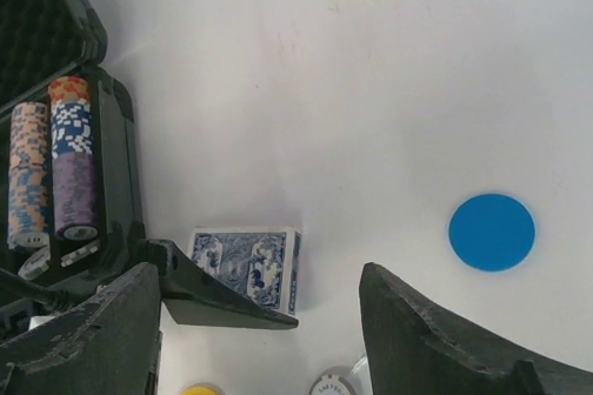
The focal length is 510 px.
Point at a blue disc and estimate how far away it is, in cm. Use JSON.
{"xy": [490, 231], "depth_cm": 31.9}
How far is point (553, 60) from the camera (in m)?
0.337
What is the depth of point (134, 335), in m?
0.119
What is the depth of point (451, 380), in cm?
7.9
